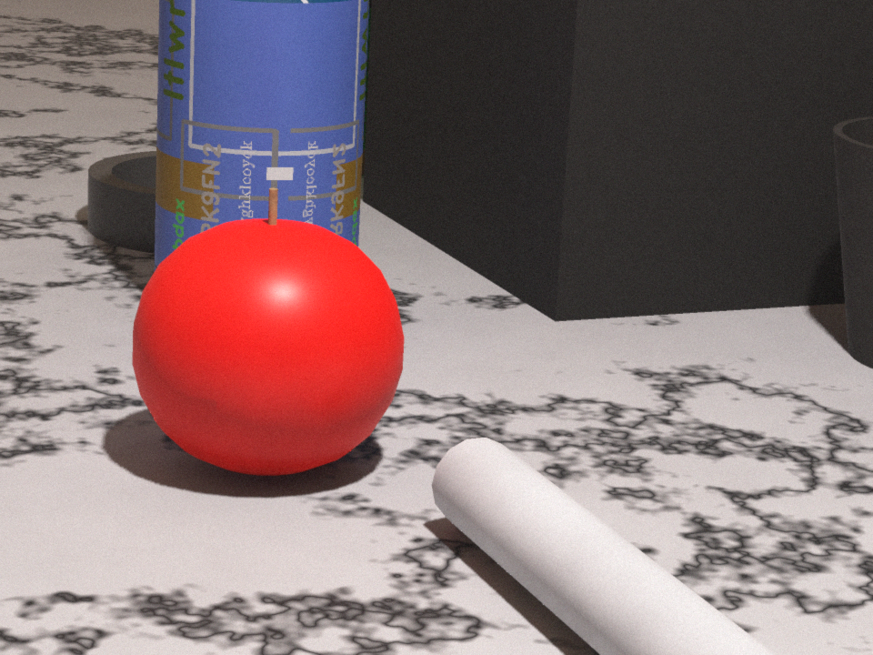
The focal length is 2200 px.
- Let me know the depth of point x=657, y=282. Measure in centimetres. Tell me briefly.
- The depth is 81.9 cm.
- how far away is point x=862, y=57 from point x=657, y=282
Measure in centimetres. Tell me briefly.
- About 11.5 cm.
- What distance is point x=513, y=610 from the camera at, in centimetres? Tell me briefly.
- Maybe 54.6 cm.
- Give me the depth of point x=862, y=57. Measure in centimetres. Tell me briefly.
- 82.7 cm or so.
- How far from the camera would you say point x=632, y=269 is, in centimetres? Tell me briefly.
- The depth is 81.4 cm.
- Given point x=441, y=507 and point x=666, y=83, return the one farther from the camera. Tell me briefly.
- That's point x=666, y=83.
